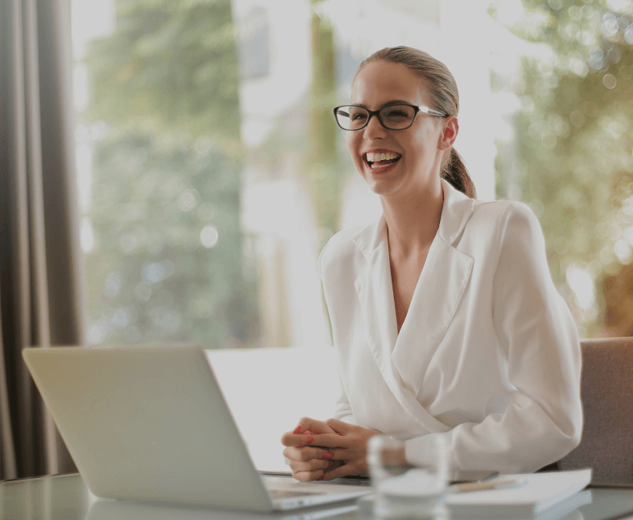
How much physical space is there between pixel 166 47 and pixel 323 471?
2855 mm

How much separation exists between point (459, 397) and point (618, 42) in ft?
7.88

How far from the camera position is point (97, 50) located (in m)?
3.47

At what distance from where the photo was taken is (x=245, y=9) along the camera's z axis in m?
3.41

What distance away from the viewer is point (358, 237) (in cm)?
165

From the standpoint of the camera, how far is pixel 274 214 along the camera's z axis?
3.30 meters

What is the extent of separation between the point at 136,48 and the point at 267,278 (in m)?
1.38

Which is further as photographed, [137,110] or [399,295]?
[137,110]

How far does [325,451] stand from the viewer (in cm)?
112

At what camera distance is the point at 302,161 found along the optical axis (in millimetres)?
3259

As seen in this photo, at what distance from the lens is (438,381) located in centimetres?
133

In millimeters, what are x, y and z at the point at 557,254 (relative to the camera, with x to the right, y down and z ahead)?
(1094, -24, 3053)

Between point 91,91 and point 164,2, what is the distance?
59 centimetres

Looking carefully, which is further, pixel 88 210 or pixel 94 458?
pixel 88 210

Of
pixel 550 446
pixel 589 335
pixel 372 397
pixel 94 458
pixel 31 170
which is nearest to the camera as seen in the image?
pixel 94 458

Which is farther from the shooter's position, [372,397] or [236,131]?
[236,131]

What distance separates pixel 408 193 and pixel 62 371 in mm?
877

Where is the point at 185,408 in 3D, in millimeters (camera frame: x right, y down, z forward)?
(-146, 165, 747)

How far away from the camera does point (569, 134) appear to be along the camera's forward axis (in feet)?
10.1

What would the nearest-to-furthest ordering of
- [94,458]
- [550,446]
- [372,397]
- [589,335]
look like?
1. [94,458]
2. [550,446]
3. [372,397]
4. [589,335]

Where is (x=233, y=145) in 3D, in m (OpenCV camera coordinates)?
(-0.42, -0.58, 3.40)

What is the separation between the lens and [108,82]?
348 cm

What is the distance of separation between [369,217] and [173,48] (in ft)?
4.40
